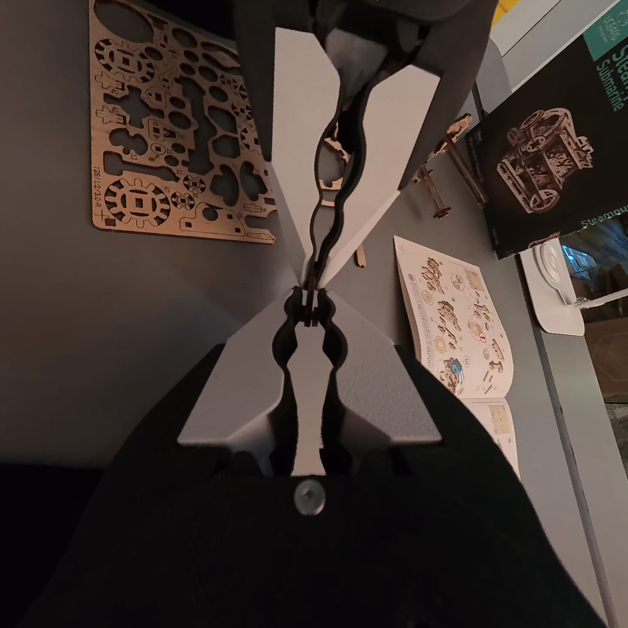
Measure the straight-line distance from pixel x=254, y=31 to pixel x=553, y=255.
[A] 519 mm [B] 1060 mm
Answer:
A
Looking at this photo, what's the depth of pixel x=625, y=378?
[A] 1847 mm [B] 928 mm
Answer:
A
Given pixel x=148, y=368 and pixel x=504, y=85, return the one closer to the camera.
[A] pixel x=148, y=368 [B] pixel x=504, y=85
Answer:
A
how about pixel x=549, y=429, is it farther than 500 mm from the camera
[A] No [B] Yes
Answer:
A
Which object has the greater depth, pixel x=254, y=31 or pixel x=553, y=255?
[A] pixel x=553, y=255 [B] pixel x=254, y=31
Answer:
A
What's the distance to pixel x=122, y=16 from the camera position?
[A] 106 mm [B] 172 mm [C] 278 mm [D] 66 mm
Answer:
B
